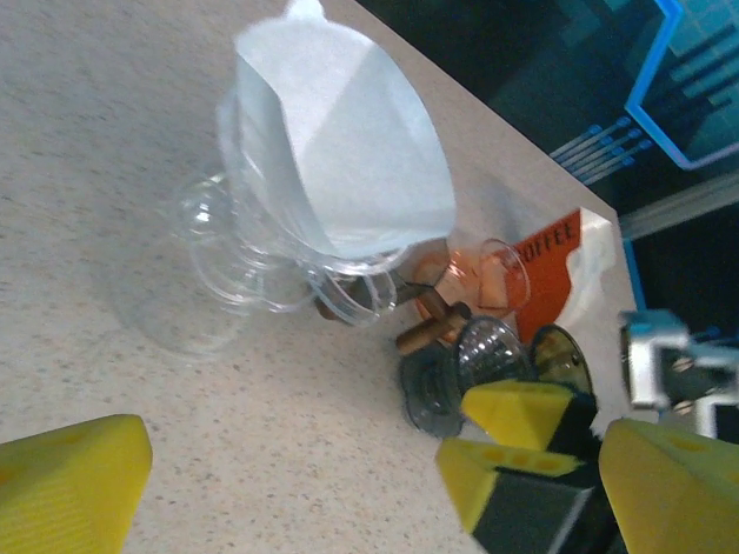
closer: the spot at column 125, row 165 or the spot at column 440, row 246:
The spot at column 125, row 165.
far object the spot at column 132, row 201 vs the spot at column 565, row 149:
The spot at column 565, row 149.
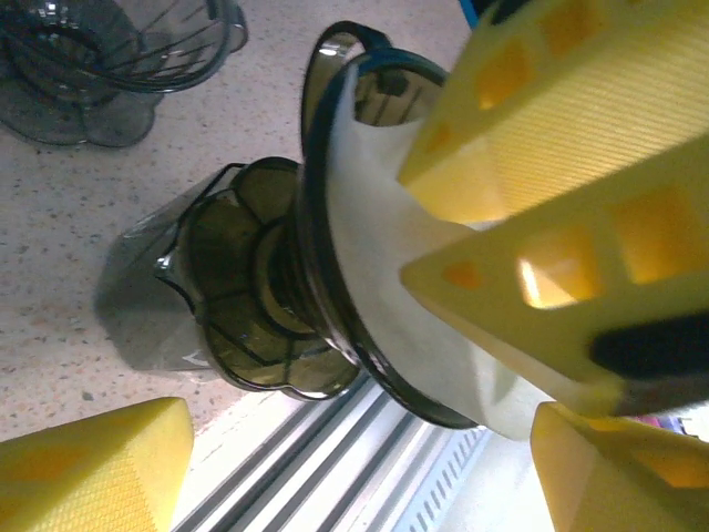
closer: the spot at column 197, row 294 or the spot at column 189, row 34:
The spot at column 197, row 294.
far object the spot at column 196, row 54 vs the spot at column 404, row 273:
The spot at column 196, row 54.
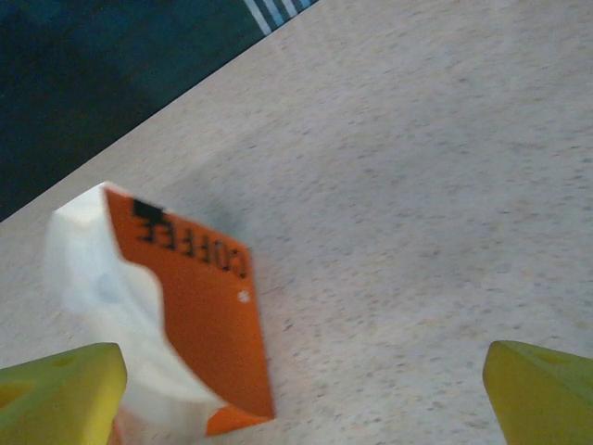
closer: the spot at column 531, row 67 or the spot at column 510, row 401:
The spot at column 510, row 401.
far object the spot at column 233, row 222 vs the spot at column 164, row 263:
The spot at column 233, row 222.
